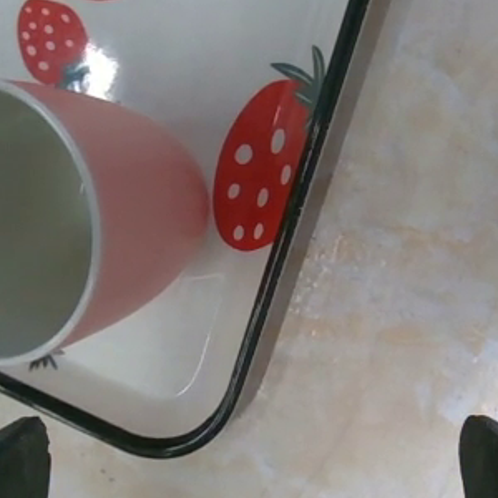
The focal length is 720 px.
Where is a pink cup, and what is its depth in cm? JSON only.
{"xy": [35, 188], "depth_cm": 25.0}
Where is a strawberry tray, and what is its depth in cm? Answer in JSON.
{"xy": [201, 25], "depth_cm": 27.5}
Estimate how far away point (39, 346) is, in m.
0.207
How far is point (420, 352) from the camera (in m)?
0.282
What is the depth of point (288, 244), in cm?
27.3
